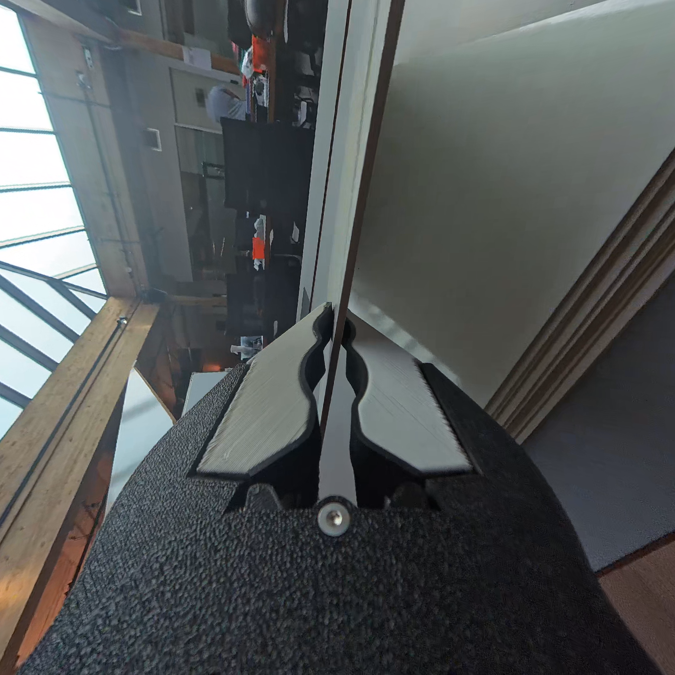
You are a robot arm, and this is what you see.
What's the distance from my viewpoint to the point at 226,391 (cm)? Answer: 8.5 centimeters
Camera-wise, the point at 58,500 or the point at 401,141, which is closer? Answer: the point at 401,141
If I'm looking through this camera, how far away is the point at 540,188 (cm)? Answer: 11.6 centimeters
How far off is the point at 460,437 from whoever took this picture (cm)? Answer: 7.1 centimeters
